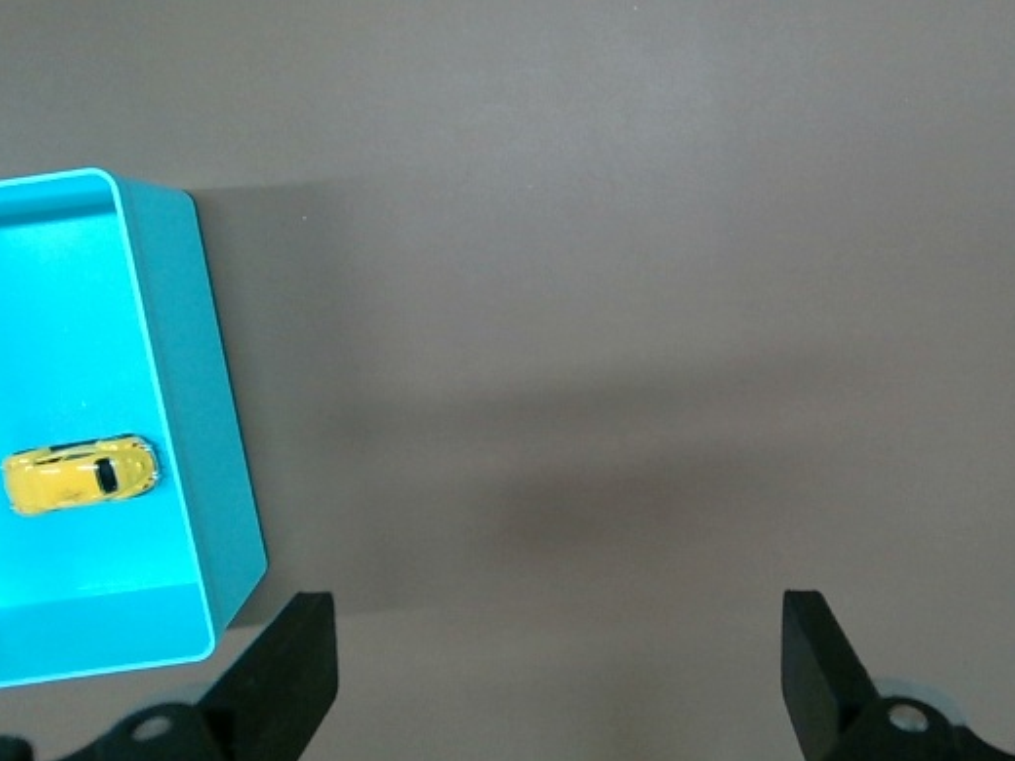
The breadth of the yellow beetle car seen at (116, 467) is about 1.8 inches.
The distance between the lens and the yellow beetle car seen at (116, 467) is 21.5 inches.
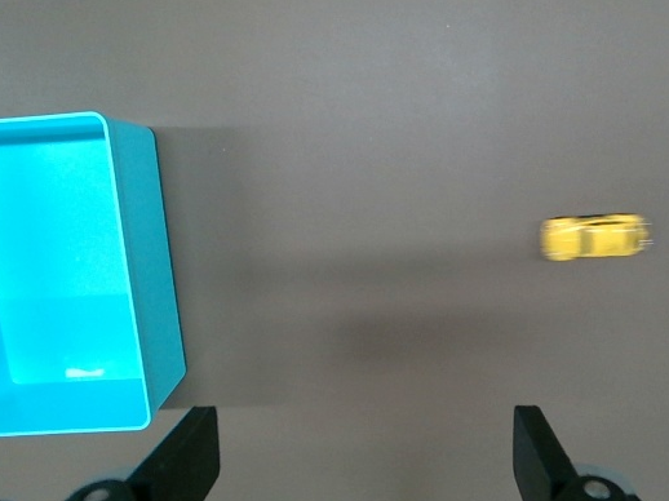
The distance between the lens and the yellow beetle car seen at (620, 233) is 21.2 inches.
